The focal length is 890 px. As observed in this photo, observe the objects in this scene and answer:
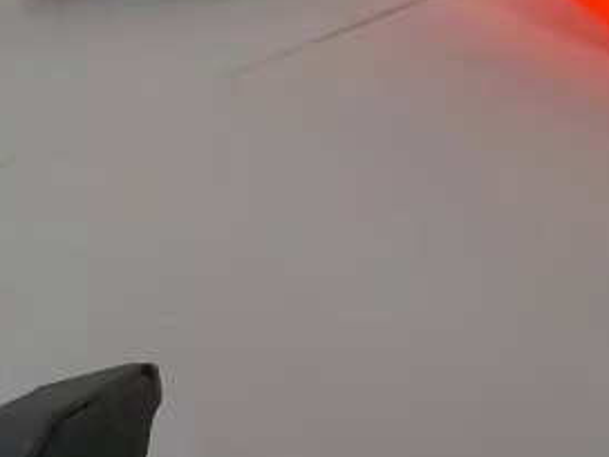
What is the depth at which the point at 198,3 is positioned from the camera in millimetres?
380

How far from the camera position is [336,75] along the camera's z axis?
29.0 centimetres

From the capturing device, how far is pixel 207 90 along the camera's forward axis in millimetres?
303

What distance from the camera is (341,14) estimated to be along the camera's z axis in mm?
331

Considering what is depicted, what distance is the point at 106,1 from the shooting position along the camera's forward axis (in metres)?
0.412

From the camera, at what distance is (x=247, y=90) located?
29.6 cm

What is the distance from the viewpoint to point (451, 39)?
0.967 feet
